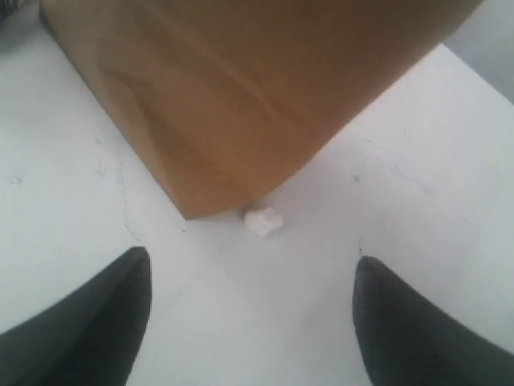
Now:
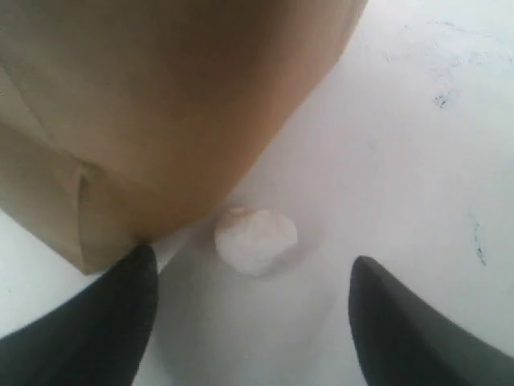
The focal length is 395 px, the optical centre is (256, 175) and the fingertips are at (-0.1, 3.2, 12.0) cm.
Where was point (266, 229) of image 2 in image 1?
[270, 216]
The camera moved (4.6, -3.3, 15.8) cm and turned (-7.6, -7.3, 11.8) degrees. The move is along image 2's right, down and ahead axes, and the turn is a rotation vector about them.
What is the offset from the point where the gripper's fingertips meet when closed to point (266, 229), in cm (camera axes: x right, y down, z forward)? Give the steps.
In image 1: (270, 216)
Lens distortion: small
Corrected for the turn = (270, 216) rotated by (7.6, 7.3, -11.8) degrees = (323, 155)
Shift in y = 155 − 229 = -74 px
Pixels from centre = 155 − 175 = -20 px
Depth = (focal length × move down − pixels from centre × move ahead) / shift = (395 × (-3.3) − (-20) × 15.8) / (-74) = (-1303.5 − (-316)) / (-74) = -987.5 / (-74) = 13.3 cm
Right of the camera = (x − centre x) × depth / focal length = (266 − 256) × 13.3 / 395 = 0.3 cm
Down from the camera = (y − centre y) × depth / focal length = (229 − 175) × 13.3 / 395 = 1.8 cm
Offset = (right, down, depth) − fingertips = (0.3, 1.8, 13.3) − (-0.1, 3.2, 12.0) = (0.4, -1.4, 1.3) cm
Would closing now pinch that exact spot? no
